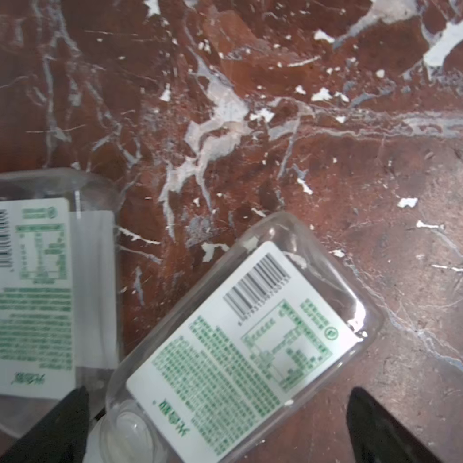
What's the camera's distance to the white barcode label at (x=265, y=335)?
About 12.6 cm
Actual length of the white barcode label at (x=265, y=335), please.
About 9.2 cm
